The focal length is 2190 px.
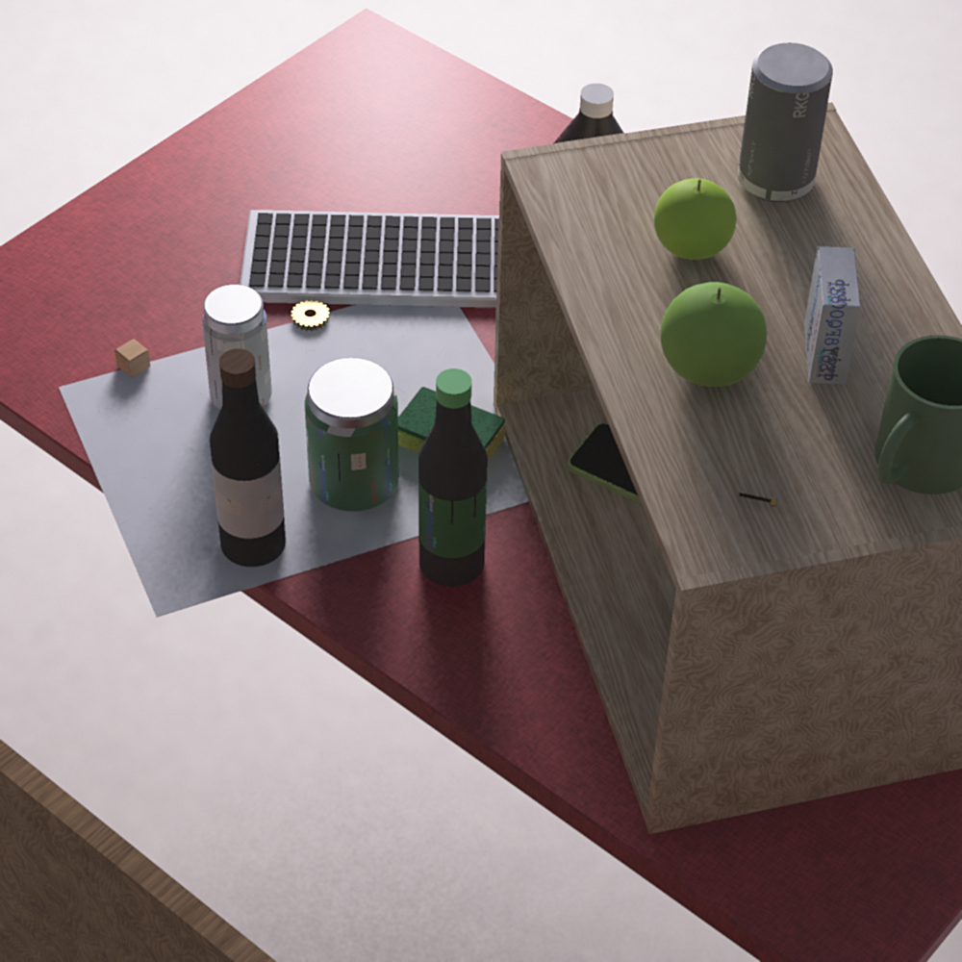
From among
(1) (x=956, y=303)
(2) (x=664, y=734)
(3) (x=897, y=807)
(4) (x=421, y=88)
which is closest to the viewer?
(2) (x=664, y=734)

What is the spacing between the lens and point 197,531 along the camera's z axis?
2011 millimetres

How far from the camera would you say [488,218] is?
7.509 ft

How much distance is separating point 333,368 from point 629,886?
97.9cm

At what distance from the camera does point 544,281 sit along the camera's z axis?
2.009 meters

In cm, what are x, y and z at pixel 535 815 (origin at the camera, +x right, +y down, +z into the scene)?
(6.8, 42.0, 275.6)

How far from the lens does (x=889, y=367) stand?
1.726 m

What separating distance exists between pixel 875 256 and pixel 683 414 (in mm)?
252

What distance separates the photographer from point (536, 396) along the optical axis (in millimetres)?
2119

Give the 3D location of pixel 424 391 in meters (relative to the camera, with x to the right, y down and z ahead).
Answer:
(-0.054, -0.086, 2.100)

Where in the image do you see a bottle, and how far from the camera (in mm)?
(452,488), 1876 mm

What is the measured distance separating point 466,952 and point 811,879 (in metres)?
0.928

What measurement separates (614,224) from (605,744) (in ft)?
1.437

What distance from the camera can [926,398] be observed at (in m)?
1.665

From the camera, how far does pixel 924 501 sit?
1.630 meters

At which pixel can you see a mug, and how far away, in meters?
[921, 425], 1.588 meters

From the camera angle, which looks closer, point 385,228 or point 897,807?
point 897,807

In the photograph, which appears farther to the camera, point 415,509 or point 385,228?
point 385,228

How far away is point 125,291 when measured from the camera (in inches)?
87.73
